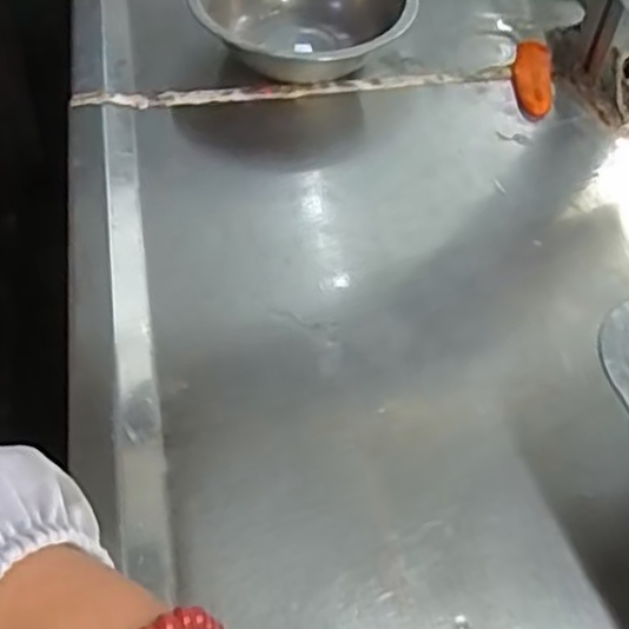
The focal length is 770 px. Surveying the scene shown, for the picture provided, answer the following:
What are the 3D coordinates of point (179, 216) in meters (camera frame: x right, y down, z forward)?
(-0.103, -0.075, 0.576)

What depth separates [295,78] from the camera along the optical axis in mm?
558

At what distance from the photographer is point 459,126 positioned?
1.832 feet

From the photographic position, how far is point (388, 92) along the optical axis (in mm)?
571

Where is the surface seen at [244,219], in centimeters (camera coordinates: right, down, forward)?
(-5.5, -7.4, 59.0)

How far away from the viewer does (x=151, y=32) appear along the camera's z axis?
58.5 centimetres

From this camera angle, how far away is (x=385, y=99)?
0.57 metres

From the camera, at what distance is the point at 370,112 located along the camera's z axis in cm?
56.4

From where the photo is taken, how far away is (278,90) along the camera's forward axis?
0.56 m

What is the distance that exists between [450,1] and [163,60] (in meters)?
0.27

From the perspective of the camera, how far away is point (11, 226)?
3.190ft

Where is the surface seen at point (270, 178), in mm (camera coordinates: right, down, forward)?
(-34, -102, 569)

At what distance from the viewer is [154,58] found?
58.2 centimetres

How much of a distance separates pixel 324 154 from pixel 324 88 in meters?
0.05

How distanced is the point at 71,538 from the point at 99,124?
33.3cm
